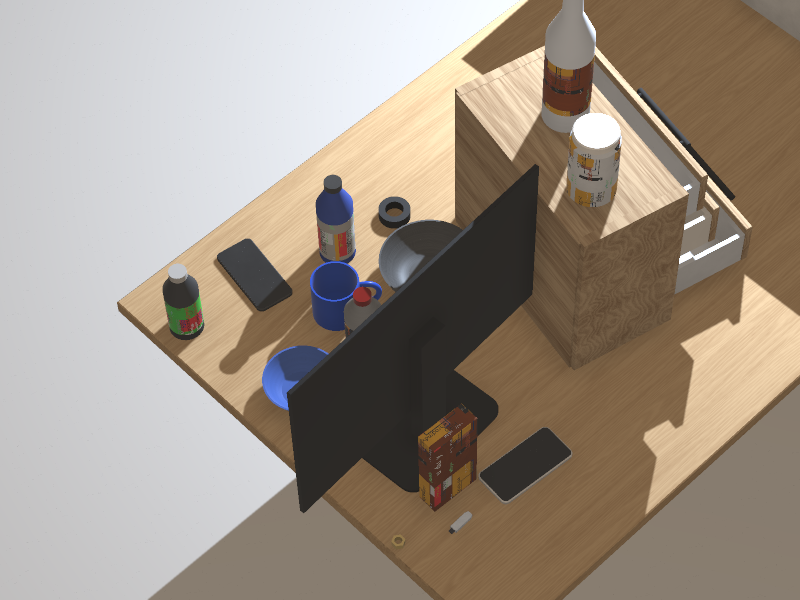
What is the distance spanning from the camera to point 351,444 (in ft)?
10.994

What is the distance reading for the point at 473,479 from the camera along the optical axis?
3.465 m

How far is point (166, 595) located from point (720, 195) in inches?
56.89

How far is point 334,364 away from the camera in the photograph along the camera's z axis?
3139 millimetres

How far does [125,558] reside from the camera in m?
4.420

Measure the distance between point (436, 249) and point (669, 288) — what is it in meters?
0.415

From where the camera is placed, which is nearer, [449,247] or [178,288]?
[449,247]

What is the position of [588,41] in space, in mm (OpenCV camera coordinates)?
(282, -387, 3285)

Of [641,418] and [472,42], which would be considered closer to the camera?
[641,418]

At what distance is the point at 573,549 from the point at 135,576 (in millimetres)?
1289

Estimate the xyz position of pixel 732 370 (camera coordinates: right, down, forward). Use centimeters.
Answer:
(54.2, 11.5, 358.2)

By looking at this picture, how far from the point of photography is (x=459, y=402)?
354.5 cm

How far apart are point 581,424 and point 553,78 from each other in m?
0.571

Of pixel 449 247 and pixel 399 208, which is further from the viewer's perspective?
pixel 399 208

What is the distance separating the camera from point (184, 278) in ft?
11.567

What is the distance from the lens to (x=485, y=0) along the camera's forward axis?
5.269 meters

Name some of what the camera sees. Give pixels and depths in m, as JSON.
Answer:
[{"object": "monitor", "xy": [415, 353], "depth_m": 3.307}]

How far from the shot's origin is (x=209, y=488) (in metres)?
4.510
